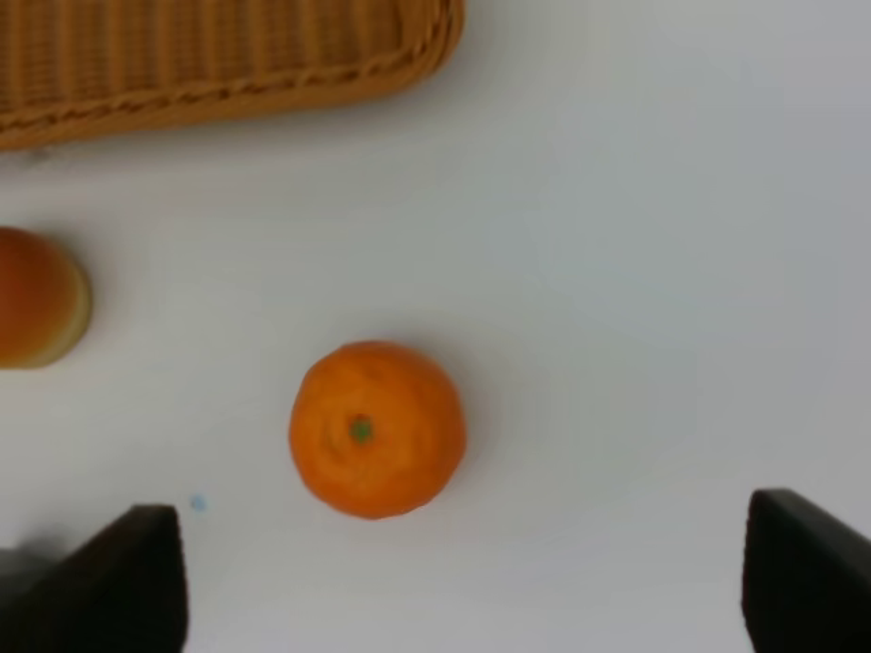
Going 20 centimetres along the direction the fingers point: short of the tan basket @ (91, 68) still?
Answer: yes
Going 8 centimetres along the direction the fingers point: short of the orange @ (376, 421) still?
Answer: yes
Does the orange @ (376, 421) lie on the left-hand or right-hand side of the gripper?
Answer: left
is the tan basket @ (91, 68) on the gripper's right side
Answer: no
